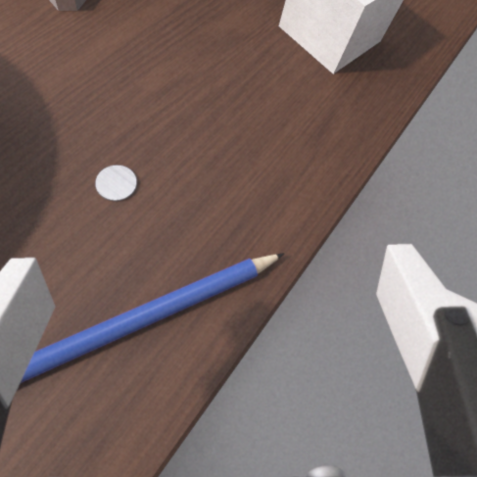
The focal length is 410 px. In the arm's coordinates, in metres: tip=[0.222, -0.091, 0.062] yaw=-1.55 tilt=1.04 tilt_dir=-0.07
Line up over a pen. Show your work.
Pen: at (144, 315)
Spot straight below the gripper: (200, 327)
Offset right in the picture ~ -0.025 m
Offset up in the picture ~ 0.004 m
Picture right, in the arm's axes = (cos(yaw), sin(yaw)) = (cos(-1.55), sin(-1.55)) = (0.021, -1.000)
Picture up, in the arm's axes = (-sin(yaw), cos(yaw)) = (1.000, 0.021)
Move = offset right * picture right + offset up * picture up = -0.025 * (0.021, -1.000) + 0.004 * (1.000, 0.021) = (0.003, 0.025) m
Goal = tip + move = (0.222, -0.091) + (0.003, 0.025) = (0.225, -0.066) m
Distance to move = sqrt(0.003**2 + 0.025**2) = 0.025 m
Already lined up (within 0.02 m)? 0.025 >= 0.02, so no
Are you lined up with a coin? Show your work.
Coin: at (116, 183)
Spot straight below the gripper: (200, 327)
Offset right in the picture ~ -0.044 m
Offset up in the picture ~ 0.072 m
Picture right, in the arm's axes = (cos(yaw), sin(yaw)) = (cos(-1.55), sin(-1.55)) = (0.021, -1.000)
Picture up, in the arm's axes = (-sin(yaw), cos(yaw)) = (1.000, 0.021)
Move = offset right * picture right + offset up * picture up = -0.044 * (0.021, -1.000) + 0.072 * (1.000, 0.021) = (0.071, 0.046) m
Goal = tip + move = (0.222, -0.091) + (0.071, 0.046) = (0.293, -0.045) m
Distance to move = sqrt(0.071**2 + 0.046**2) = 0.085 m
Lined up (within 0.02 m)? 0.085 >= 0.02, so no
